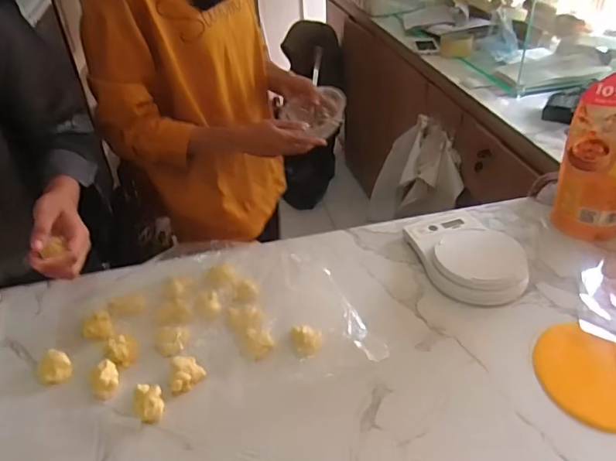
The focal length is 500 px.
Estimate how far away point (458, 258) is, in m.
0.737
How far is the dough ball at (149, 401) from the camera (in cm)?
57.7
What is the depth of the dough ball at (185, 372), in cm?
60.7
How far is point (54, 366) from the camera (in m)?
0.611
